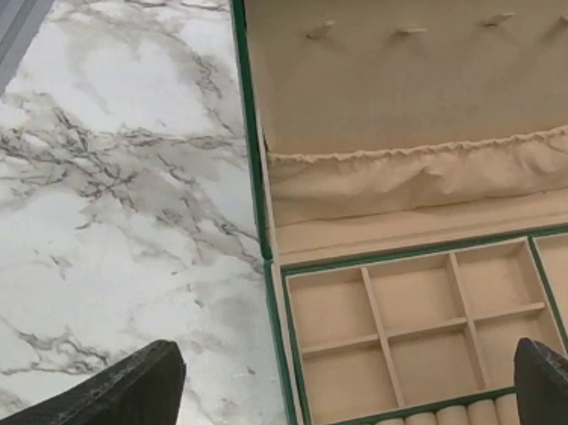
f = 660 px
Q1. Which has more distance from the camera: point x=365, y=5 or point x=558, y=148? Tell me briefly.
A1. point x=558, y=148

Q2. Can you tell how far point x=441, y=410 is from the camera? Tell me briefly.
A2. 32.4cm.

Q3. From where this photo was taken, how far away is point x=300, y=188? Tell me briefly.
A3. Roughly 34.8cm from the viewpoint.

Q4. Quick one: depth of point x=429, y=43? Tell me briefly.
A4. Roughly 29.5cm.

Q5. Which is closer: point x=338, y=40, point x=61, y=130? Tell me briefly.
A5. Should be point x=338, y=40.

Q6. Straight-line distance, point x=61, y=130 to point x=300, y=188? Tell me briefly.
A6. Approximately 20.5cm.

